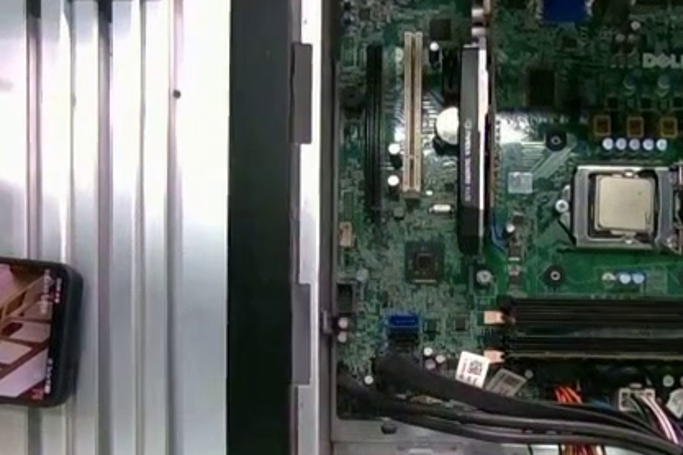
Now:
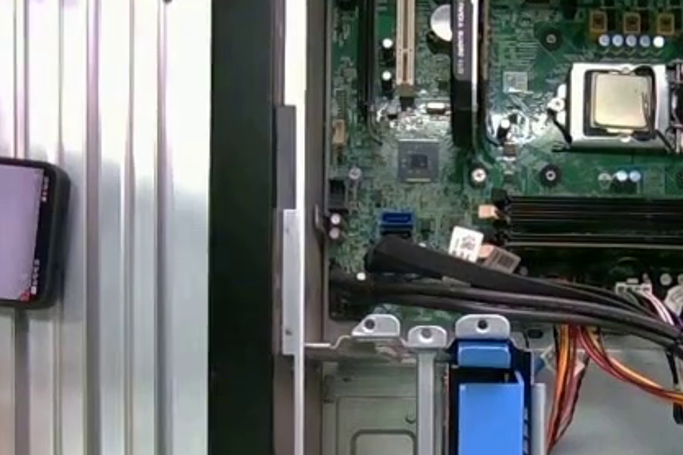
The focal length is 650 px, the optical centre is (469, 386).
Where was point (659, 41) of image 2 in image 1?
[662, 144]
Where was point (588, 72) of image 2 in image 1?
[592, 175]
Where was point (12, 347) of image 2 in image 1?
[25, 441]
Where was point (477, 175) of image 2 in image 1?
[482, 277]
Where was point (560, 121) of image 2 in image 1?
[565, 222]
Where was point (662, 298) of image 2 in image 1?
[664, 402]
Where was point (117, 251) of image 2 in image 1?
[127, 346]
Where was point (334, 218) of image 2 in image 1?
[342, 322]
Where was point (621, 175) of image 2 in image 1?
[624, 277]
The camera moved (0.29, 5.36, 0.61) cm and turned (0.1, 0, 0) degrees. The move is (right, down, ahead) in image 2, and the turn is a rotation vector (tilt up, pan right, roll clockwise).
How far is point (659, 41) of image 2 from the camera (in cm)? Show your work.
In image 1: (662, 144)
Lens distortion: small
Without the rotation = (662, 144) rotated by (-0.1, 0, 0) degrees = (662, 145)
Disparity in y = 145 − 41 = 104 px
Pixels from centre = 145 − 386 = -241 px
Depth = (focal length × move down − pixels from centre × move ahead) ÷ disparity = (650 × 5.36 − (-241) × 0.61) ÷ 104 = (3484 − (-147.01)) ÷ 104 = 3631.01 ÷ 104 = 34.9 cm
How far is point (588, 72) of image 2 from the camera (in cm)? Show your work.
In image 1: (592, 175)
Lens distortion: small
Without the rotation = (592, 175) rotated by (-0.1, 0, 0) degrees = (592, 176)
Disparity in y = 176 − 72 = 104 px
Pixels from centre = 176 − 386 = -210 px
Depth = (focal length × move down − pixels from centre × move ahead) ÷ disparity = (650 × 5.36 − (-210) × 0.61) ÷ 104 = (3484 − (-128.1)) ÷ 104 = 3612.1 ÷ 104 = 34.7 cm
